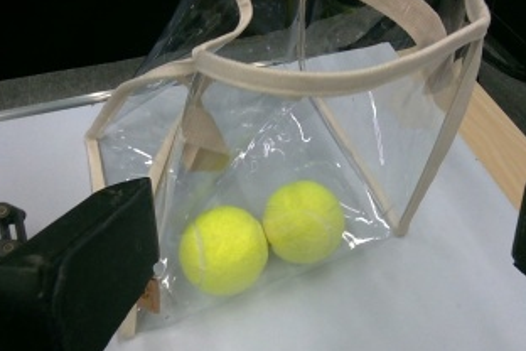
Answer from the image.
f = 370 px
Is the tennis ball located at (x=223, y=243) too wide to fit in the gripper, which opens to 100 mm?
A: Yes
B: No
=> B
In the wrist camera image, does the bag located at (x=304, y=81) need to be moved right or left to be at the tennis ball?
A: right
B: left
=> B
For reaching the bag located at (x=304, y=81), does the tennis ball go up or down in the picture?
A: down
B: up
=> B
Against the tennis ball, is the bag located at (x=304, y=81) farther from or nearer to the camera? Choose farther or closer.
A: closer
B: farther
=> A
